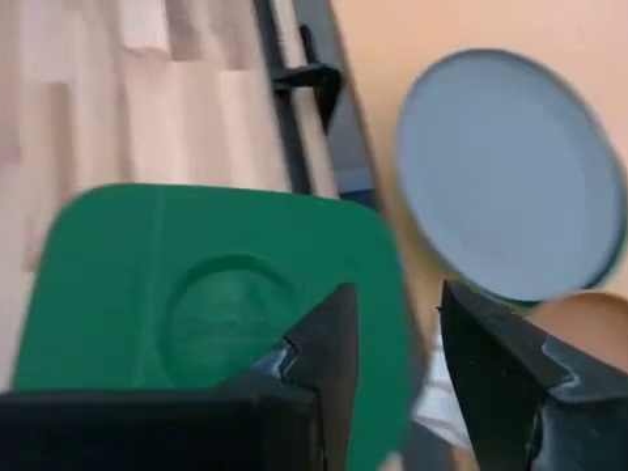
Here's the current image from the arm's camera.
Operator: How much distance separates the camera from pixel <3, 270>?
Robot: 36.8 cm.
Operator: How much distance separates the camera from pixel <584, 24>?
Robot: 62.2 cm.
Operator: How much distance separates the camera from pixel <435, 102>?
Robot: 43.0 cm.
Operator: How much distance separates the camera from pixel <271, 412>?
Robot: 4.2 cm.
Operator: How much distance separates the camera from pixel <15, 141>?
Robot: 40.7 cm.
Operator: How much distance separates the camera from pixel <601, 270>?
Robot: 41.2 cm.
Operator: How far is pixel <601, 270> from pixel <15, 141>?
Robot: 57.8 cm.
